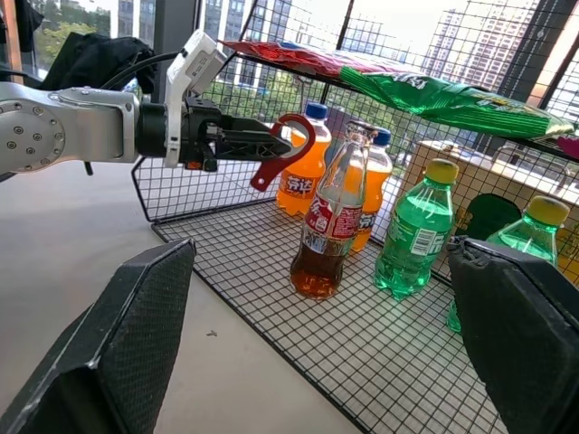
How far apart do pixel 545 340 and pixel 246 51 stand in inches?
13.60

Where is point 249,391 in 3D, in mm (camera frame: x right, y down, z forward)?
(-26, 126, 256)

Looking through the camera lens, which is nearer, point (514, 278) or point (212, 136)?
point (514, 278)

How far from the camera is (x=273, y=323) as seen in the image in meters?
0.323

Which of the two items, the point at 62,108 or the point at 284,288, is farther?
the point at 284,288

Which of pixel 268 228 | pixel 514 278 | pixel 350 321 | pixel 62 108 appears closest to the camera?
pixel 514 278

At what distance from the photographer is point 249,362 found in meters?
0.278

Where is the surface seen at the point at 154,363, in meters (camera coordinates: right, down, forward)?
(-0.027, 0.030, 0.073)

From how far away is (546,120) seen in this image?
20.0 centimetres

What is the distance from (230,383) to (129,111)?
0.231 m

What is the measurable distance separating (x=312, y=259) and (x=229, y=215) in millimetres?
174

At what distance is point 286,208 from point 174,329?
43.9cm

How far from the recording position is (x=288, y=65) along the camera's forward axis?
319 mm

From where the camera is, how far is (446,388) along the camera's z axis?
0.987 ft

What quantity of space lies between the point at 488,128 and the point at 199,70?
22.7 centimetres

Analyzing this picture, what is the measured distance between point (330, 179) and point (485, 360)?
0.254 meters

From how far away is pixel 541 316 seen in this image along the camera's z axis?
63 mm

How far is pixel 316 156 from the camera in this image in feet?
1.554

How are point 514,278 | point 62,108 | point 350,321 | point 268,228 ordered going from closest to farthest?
point 514,278, point 62,108, point 350,321, point 268,228

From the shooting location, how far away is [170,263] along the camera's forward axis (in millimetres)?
84

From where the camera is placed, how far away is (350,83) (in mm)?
274

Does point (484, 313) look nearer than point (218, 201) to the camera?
Yes

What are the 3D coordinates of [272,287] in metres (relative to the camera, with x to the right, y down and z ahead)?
(-0.013, 0.073, 0.370)
